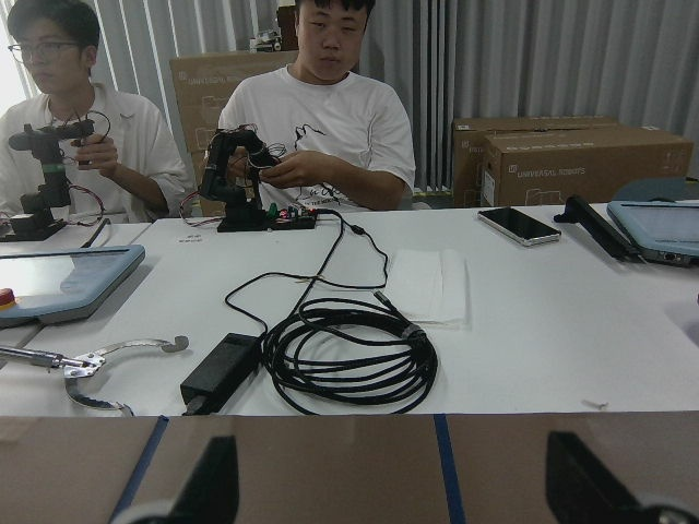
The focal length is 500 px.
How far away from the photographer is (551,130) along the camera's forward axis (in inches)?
104.31

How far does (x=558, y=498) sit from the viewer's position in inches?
5.41

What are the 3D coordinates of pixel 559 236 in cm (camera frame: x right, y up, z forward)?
(36.0, 4.0, 89.0)

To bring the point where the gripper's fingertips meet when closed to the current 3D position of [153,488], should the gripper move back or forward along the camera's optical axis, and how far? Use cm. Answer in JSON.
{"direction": "forward", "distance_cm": 21.5}

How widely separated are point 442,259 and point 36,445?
1.997 feet

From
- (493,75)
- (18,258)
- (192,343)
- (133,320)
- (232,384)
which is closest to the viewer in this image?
(232,384)

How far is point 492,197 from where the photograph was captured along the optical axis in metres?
2.516

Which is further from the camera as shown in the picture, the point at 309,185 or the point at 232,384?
the point at 309,185

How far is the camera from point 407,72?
2.903 m

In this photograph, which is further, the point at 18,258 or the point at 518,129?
the point at 518,129

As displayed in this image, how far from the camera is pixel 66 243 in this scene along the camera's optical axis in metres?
0.993

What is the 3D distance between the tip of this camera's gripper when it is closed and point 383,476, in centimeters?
23.7

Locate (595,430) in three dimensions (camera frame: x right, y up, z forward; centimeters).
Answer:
(19.1, -13.7, 40.1)

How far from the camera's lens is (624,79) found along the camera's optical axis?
9.527 feet

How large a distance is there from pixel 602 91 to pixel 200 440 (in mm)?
3180

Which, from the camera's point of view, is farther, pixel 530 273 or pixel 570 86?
pixel 570 86

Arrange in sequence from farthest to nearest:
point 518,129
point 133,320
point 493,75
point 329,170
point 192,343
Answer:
point 493,75, point 518,129, point 329,170, point 133,320, point 192,343

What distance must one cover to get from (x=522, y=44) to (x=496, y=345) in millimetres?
2705

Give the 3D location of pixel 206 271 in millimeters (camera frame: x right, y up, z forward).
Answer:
(-252, -21, 858)

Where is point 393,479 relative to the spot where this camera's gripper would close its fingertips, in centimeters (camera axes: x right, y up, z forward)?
(1.7, -10.2, 21.0)

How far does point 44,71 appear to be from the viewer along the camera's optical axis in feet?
4.018

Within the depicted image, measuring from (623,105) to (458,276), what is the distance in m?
2.762

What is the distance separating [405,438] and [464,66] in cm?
285.9

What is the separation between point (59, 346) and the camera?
2.230 ft

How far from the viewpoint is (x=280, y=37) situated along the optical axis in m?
2.516

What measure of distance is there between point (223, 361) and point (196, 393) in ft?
0.164

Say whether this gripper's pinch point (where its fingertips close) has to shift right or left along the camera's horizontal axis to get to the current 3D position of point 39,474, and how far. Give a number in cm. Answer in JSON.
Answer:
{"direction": "left", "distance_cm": 25.7}
